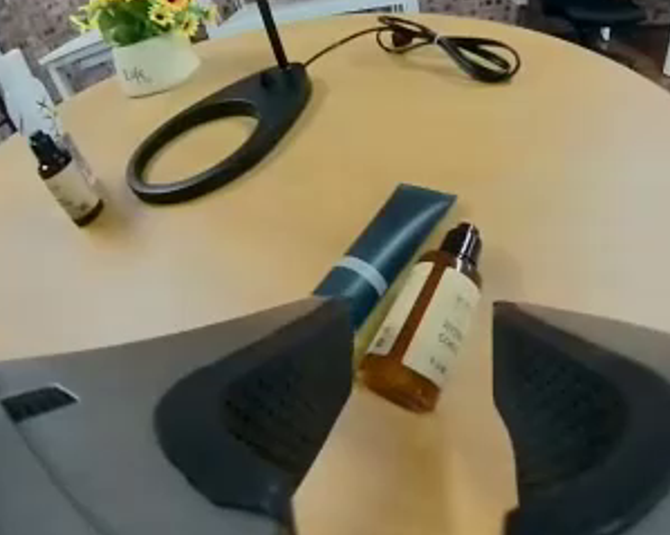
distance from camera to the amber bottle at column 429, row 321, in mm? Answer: 126 millimeters
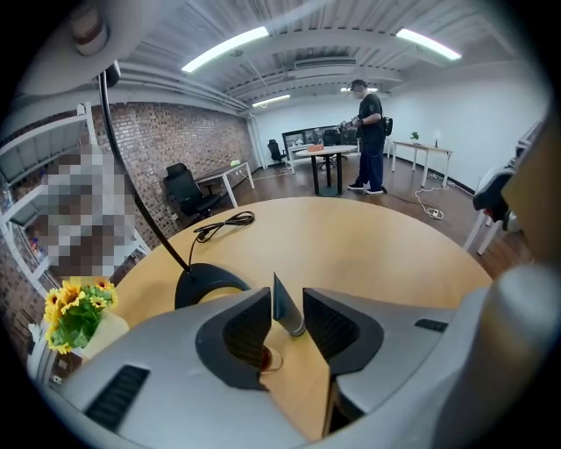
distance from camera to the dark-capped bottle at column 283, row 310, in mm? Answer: 103 millimeters
